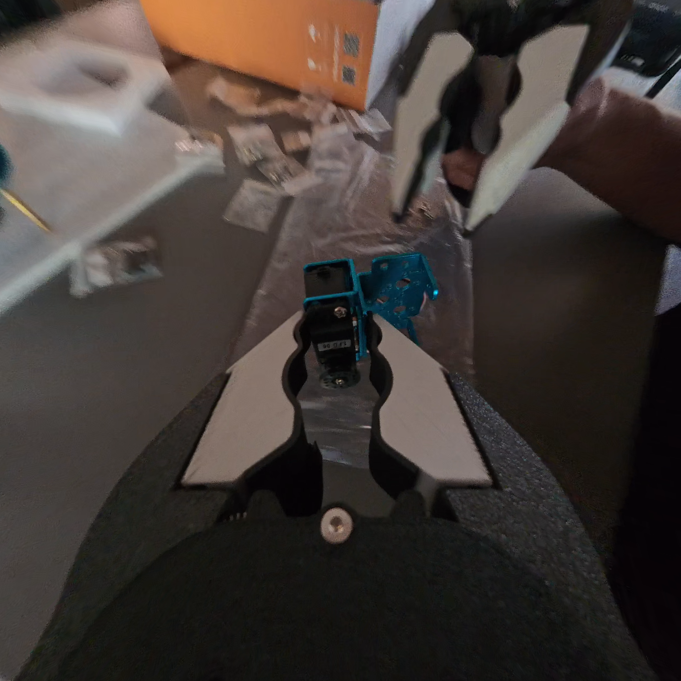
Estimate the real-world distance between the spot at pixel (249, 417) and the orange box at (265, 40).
Around 42.9 cm.
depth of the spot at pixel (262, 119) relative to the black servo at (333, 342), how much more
19.0 cm.
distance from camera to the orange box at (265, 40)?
The depth is 31.6 cm.
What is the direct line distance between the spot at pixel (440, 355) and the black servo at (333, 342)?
I get 12.3 cm.
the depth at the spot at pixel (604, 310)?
It's roughly 25.5 cm from the lens.
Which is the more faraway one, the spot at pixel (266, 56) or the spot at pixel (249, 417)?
The spot at pixel (266, 56) is further.
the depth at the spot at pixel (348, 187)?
I'd estimate 28.8 cm.
